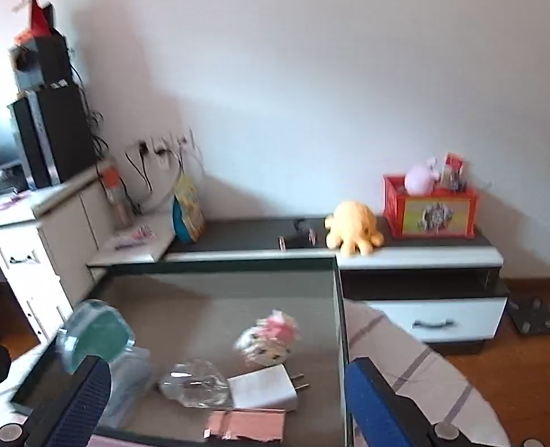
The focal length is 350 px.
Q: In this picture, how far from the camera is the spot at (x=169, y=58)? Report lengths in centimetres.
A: 116.3 centimetres.
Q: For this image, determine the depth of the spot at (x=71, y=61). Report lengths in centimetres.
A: 116.2 centimetres.
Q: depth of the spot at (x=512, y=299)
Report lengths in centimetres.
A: 132.1 centimetres.
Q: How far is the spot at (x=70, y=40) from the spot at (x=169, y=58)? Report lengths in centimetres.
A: 46.5 centimetres.
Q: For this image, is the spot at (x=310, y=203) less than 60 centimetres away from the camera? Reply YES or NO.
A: NO.
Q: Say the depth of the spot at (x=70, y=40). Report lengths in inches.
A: 44.4 inches.
